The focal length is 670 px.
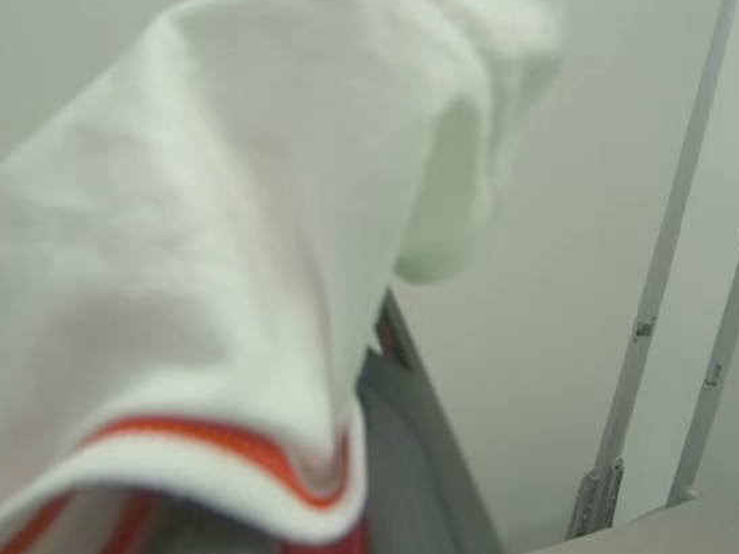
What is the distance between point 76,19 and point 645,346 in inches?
42.09

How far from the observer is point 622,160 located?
1.023 metres

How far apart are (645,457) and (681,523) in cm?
46.8

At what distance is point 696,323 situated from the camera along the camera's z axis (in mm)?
1139

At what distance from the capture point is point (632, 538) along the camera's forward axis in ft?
2.427

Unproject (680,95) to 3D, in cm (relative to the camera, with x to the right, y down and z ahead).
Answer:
(49.5, -29.2, 106.1)

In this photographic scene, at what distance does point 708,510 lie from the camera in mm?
822

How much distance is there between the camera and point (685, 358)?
1.163 m

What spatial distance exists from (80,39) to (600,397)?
104.4cm

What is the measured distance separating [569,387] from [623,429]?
0.203 m

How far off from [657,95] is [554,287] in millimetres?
336

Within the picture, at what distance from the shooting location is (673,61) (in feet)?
3.342

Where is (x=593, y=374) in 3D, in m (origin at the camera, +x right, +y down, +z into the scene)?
(0.386, 0.168, 1.182)

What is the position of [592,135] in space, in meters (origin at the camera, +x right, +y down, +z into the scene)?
(0.321, -0.206, 0.965)

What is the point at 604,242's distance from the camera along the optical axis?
1071 millimetres

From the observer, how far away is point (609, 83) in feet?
3.107

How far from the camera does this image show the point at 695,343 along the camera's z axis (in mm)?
1148
